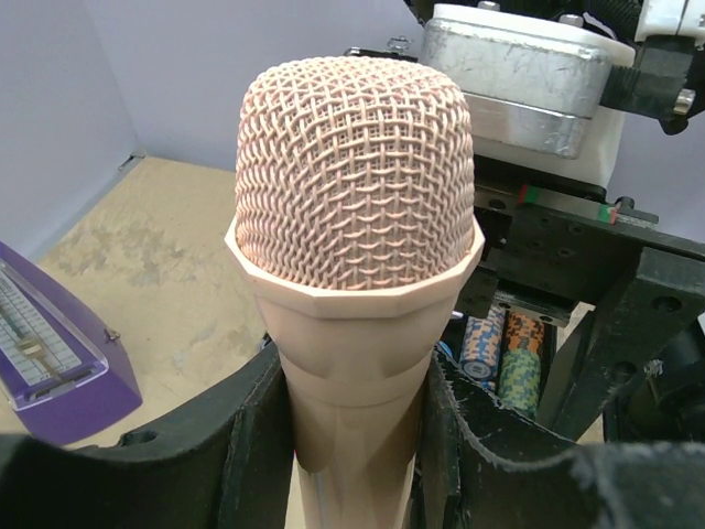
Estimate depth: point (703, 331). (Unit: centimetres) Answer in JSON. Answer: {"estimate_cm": 35.0}
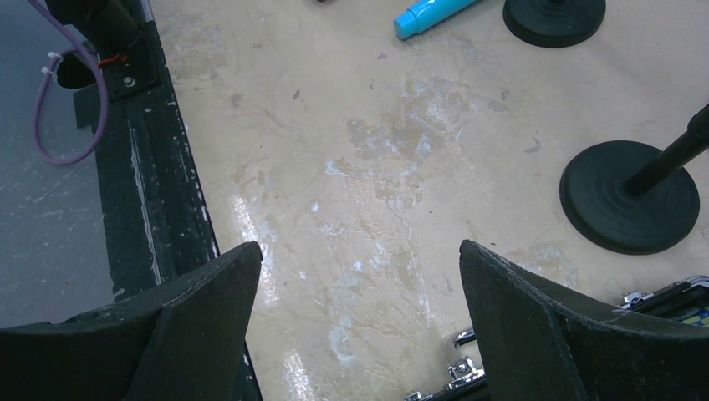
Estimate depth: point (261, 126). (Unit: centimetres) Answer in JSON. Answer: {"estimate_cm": 42.5}
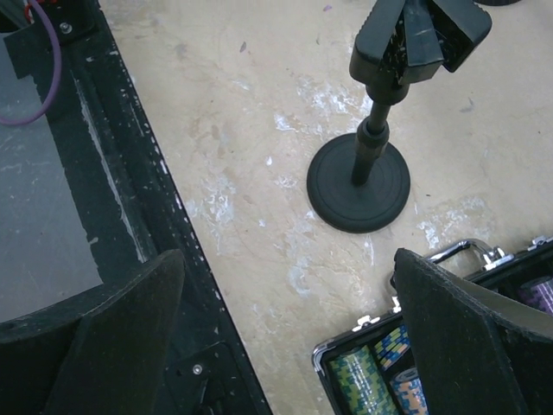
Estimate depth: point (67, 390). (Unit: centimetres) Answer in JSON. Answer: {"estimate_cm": 7.7}
